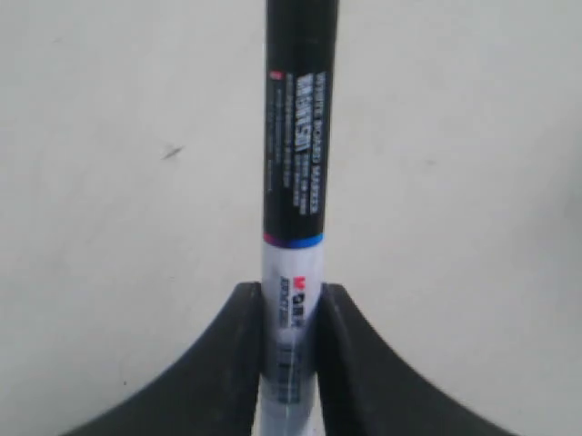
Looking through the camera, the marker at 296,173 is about 3.6 in away.
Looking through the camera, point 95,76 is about 7.1 in away.
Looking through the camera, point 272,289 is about 4.0 in away.
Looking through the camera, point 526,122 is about 6.3 in away.
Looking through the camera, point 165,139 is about 7.1 in away.
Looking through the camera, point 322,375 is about 4.0 in away.
